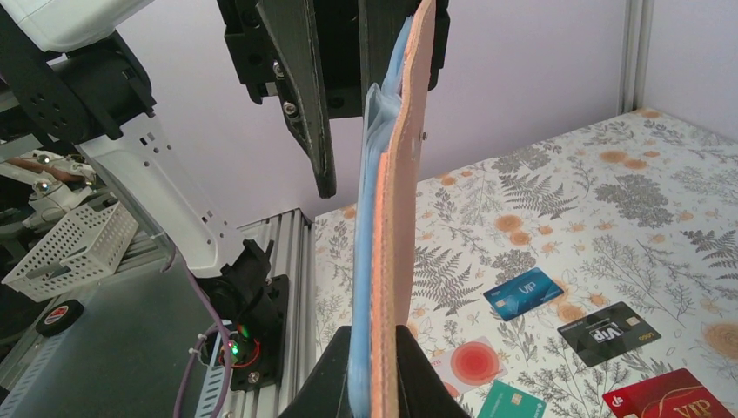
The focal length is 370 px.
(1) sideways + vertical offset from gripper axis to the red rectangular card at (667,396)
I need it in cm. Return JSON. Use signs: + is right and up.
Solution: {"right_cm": 27.0, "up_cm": -23.1}
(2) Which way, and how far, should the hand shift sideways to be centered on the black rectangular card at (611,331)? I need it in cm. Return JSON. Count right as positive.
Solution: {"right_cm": 25.7}
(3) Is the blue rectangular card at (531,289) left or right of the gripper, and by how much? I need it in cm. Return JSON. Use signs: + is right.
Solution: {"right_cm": 19.8}
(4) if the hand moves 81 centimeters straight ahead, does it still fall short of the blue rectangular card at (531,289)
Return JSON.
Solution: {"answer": false}
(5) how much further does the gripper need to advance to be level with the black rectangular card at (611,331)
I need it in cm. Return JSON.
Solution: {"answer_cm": 24.9}
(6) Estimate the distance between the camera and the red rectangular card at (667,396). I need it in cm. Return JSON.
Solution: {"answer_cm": 34.5}
